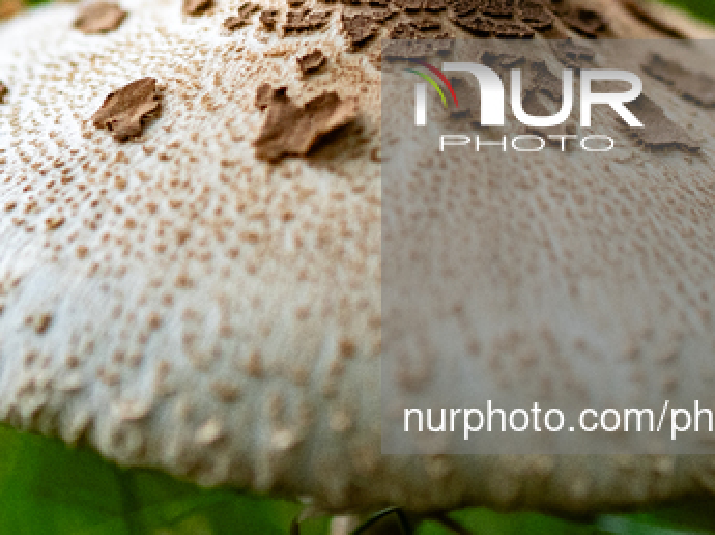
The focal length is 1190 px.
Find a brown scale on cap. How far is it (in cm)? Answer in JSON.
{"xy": [297, 123], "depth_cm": 15.0}
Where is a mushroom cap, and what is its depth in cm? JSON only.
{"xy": [262, 222], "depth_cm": 13.9}
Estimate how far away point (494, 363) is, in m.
0.131
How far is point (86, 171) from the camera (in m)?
0.149
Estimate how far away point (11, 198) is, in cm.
14.8
